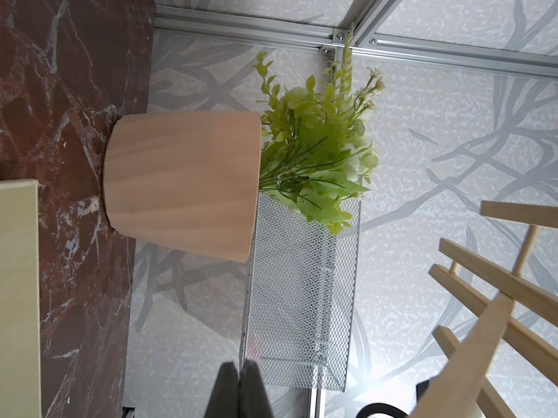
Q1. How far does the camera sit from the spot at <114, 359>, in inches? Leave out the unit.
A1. 16.2

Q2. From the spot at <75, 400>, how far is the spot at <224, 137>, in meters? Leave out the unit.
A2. 0.325

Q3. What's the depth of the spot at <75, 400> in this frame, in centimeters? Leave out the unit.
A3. 29.3

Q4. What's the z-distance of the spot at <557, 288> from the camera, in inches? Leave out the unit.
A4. 28.4

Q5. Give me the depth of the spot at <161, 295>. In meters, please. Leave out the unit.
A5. 0.555

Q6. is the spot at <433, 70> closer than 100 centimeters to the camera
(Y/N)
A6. Y

